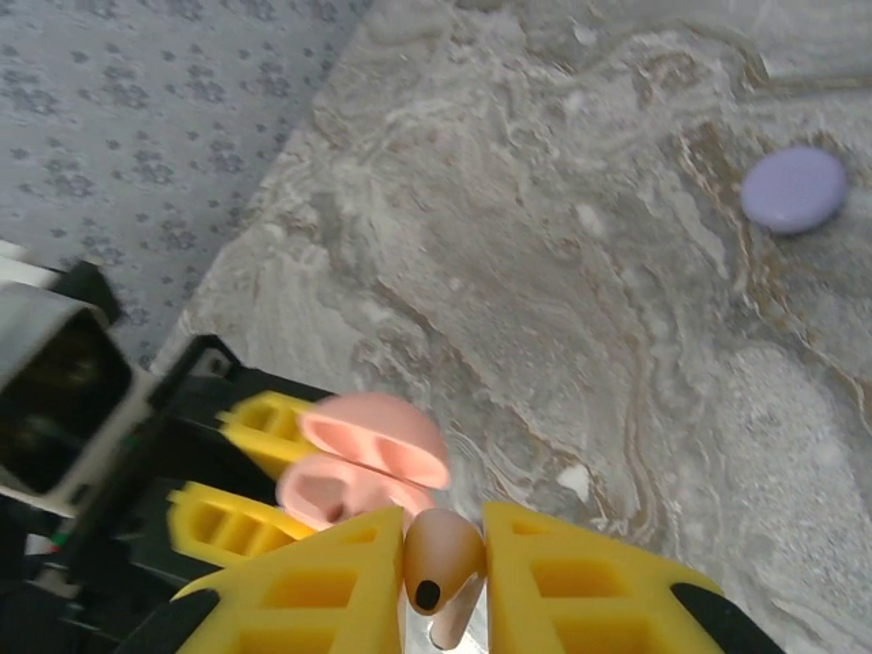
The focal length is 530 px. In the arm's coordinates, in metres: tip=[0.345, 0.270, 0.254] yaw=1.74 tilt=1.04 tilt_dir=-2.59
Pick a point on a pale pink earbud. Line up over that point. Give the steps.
Pale pink earbud: pixel (443, 549)
Spot straight below the gripper: (443, 529)
Gap right in the image ≈ 0.004 m
Gap up in the image ≈ -0.004 m
Image right, in the arm's axes = (cos(yaw), sin(yaw)) = (cos(1.74), sin(1.74)) = (-0.168, 0.986)
Image up, in the arm's axes = (-sin(yaw), cos(yaw)) = (-0.986, -0.168)
Move = gap right × image right + gap up × image up = 0.004 × (-0.168, 0.986) + (-0.004) × (-0.986, -0.168) = (0.003, 0.005) m
New position = tip + move = (0.345, 0.270) + (0.003, 0.005) = (0.348, 0.275) m
Length of the move = √(0.003² + 0.005²) = 0.006 m
Lined up to begin with (within 0.02 m)? 0.006 < 0.02, so yes
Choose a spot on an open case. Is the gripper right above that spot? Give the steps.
Open case: pixel (357, 465)
Spot straight below the gripper: (443, 529)
Gap right in the image ≈ -0.053 m
Gap up in the image ≈ 0.025 m
Image right, in the arm's axes = (cos(yaw), sin(yaw)) = (cos(1.74), sin(1.74)) = (-0.168, 0.986)
Image up, in the arm's axes = (-sin(yaw), cos(yaw)) = (-0.986, -0.168)
Move = gap right × image right + gap up × image up = -0.053 × (-0.168, 0.986) + 0.025 × (-0.986, -0.168) = (-0.016, -0.056) m
New position = tip + move = (0.345, 0.270) + (-0.016, -0.056) = (0.329, 0.214) m
Length of the move = √((-0.016)² + (-0.056)²) = 0.058 m
Lined up (within 0.02 m)? 0.058 ≥ 0.02, so no
